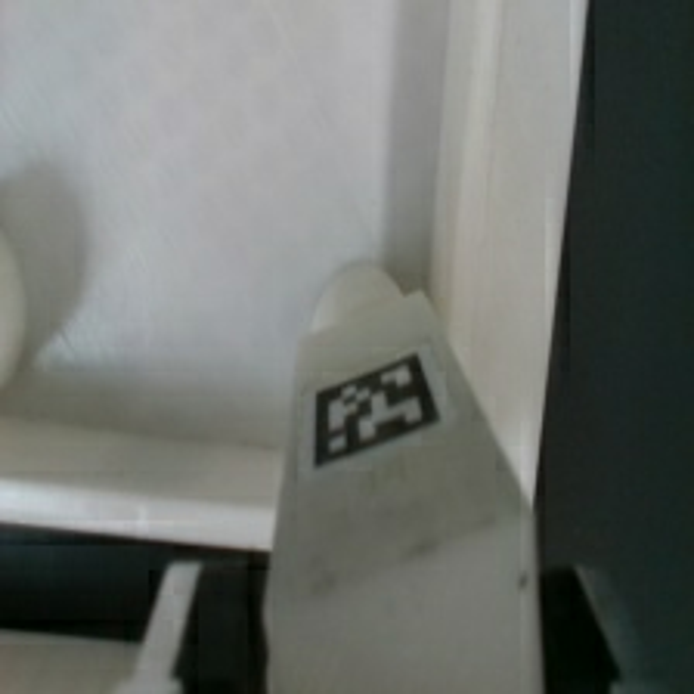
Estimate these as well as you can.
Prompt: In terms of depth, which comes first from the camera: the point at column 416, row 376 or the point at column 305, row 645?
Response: the point at column 305, row 645

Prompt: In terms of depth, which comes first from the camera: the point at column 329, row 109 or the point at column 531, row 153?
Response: the point at column 531, row 153

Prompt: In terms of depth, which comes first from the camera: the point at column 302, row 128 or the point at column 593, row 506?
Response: the point at column 302, row 128

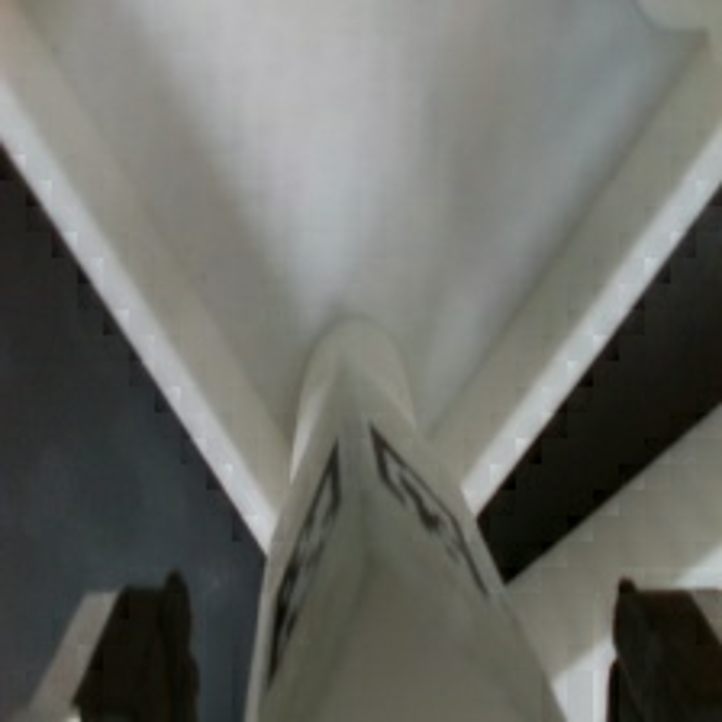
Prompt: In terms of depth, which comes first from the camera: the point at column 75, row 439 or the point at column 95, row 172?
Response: the point at column 95, row 172

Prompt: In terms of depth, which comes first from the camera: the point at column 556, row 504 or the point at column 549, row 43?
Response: the point at column 549, row 43

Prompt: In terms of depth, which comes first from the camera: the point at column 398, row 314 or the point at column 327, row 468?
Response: the point at column 327, row 468

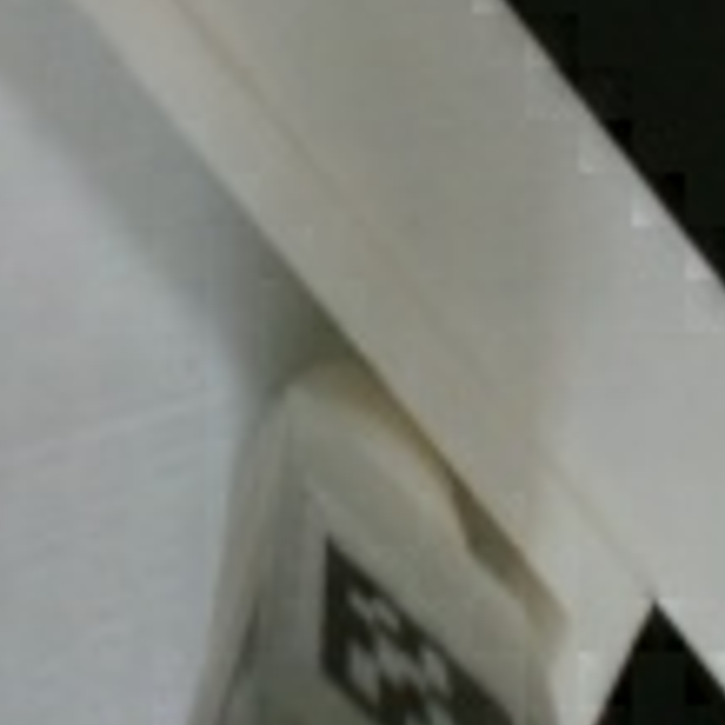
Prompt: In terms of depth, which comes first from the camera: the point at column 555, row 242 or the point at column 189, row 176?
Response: the point at column 555, row 242

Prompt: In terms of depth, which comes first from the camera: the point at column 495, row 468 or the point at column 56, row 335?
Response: the point at column 495, row 468

